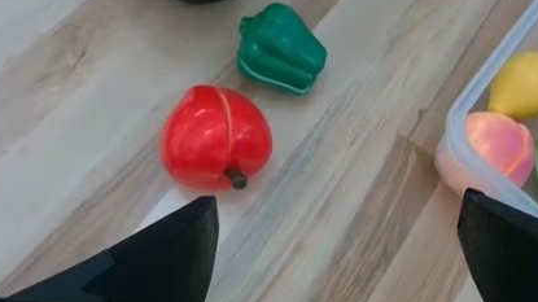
<question>how much further forward from the fingertips to the red pepper at column 217, row 138
Answer in inches. Round it. Answer in a sentence.</question>
<answer>The axial distance from the jaws to the red pepper at column 217, row 138 is 4 inches.</answer>
<question>How should I move, left or right, to get my gripper in line with the red pepper at column 217, row 138? Answer in a sentence.</question>
<answer>To bring the tool in line with the red pepper at column 217, row 138, nudge it left.</answer>
<question>Is the gripper to the left of the dark green pepper at column 281, row 47 in the image? (Y/N)</question>
<answer>N</answer>
